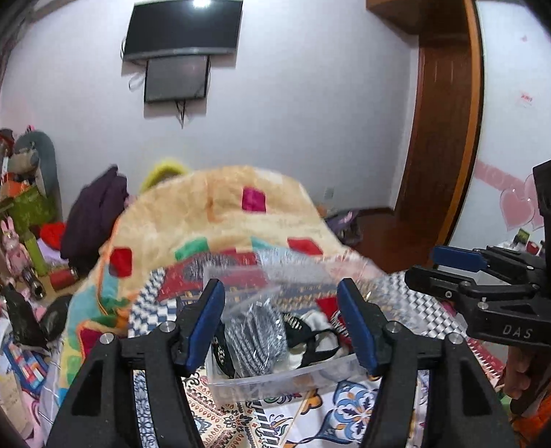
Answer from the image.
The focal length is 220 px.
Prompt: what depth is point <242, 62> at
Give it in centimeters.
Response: Maybe 116.7 centimeters.

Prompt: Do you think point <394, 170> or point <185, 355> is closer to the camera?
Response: The closer one is point <185, 355>.

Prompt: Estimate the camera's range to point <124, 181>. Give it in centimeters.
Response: 75.4 centimeters.

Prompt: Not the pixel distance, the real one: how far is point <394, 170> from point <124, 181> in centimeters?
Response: The distance is about 230.0 centimeters.

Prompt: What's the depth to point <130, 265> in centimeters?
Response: 49.9 centimeters, roughly.

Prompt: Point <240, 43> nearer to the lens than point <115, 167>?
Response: no

